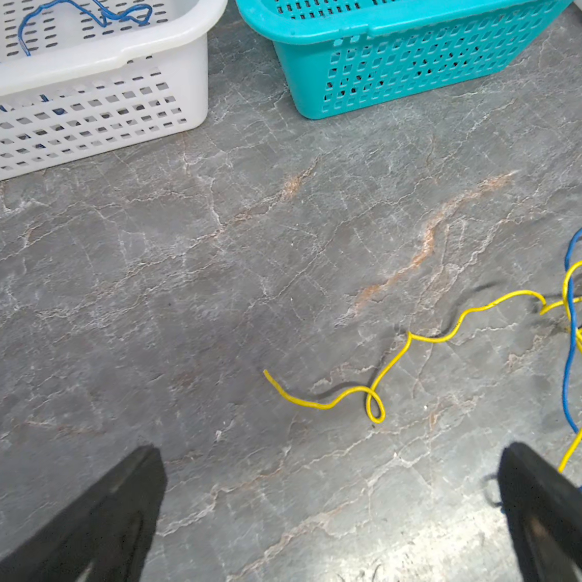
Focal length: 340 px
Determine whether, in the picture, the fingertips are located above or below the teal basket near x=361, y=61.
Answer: below
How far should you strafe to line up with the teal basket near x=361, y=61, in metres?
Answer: 0.027 m to the right
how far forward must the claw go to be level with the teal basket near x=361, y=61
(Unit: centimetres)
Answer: around 19.7 cm
